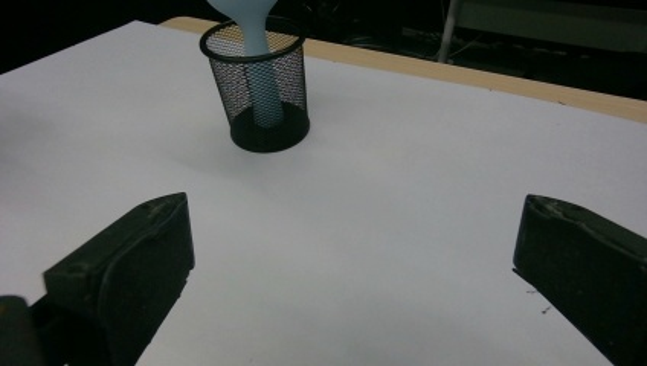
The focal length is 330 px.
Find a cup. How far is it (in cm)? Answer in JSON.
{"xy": [260, 80], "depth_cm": 26.6}
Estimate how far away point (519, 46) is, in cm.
187.8
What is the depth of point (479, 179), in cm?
28.7
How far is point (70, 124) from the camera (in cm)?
36.9
